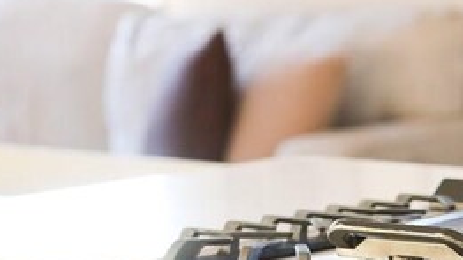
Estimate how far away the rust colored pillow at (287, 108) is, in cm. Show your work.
Endpoints: (230, 136), (345, 78)
Physical size ≈ 32.5 cm
Size in the image = √((345 - 230)² + (136 - 78)²) = 129 px
Focal length ≈ 1800 px
Depth = focal length · physical size / size in the image = 1800 · 32.5 / 129 = 453.5 cm
